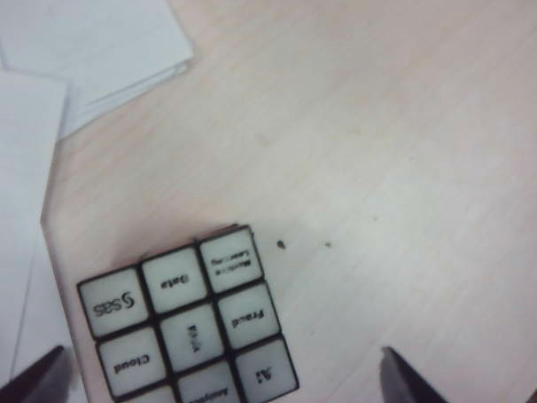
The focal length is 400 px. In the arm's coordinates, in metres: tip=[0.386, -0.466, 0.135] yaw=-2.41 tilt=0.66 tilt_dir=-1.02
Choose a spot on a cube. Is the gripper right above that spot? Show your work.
Cube: at (219, 367)
Spot straight below the gripper: (217, 323)
Error right in the picture ≈ 0.001 m
Error up in the picture ≈ -0.013 m
Picture right, in the arm's axes = (cos(yaw), sin(yaw)) = (cos(-2.41), sin(-2.41)) = (-0.744, -0.668)
Picture up, in the arm's axes = (-sin(yaw), cos(yaw)) = (0.668, -0.744)
Move = error right · picture right + error up · picture up = 0.001 · (-0.744, -0.668) + (-0.013) · (0.668, -0.744) = (-0.009, 0.009) m
Target = tip + move = (0.386, -0.466) + (-0.009, 0.009) = (0.377, -0.457) m
Length of the move = √((-0.009)² + 0.009²) = 0.013 m
Lined up (within 0.02 m)? 0.013 < 0.02, so yes
